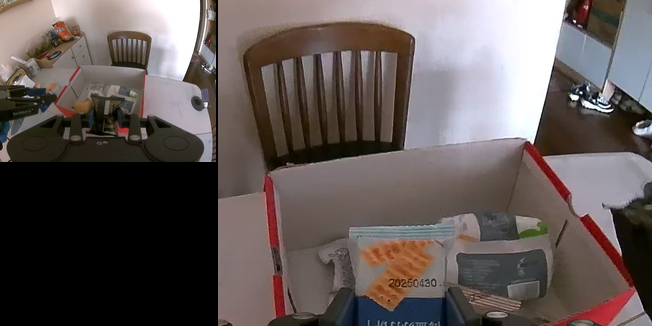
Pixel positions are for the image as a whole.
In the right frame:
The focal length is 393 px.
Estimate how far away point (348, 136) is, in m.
1.169
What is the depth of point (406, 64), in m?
1.013
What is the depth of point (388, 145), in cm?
117.1
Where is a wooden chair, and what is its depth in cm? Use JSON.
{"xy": [330, 90], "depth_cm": 107.8}
